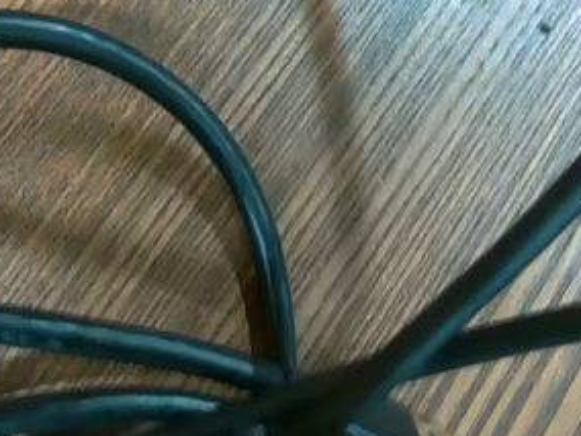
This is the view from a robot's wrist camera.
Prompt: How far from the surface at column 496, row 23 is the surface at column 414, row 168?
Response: Around 3.6 centimetres

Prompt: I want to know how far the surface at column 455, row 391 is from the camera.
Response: Around 12.9 centimetres

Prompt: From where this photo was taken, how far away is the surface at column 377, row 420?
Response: Around 12.1 centimetres

